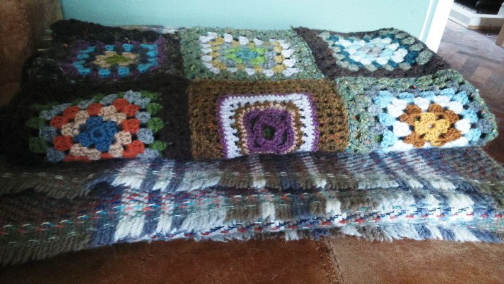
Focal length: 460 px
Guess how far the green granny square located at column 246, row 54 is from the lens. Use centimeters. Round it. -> 60
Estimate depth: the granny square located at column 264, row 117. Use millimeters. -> 473
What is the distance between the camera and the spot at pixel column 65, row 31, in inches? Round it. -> 23
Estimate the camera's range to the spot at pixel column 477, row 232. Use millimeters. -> 470
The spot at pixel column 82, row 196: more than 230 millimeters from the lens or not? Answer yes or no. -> yes
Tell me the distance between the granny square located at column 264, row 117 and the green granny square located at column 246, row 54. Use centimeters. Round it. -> 16
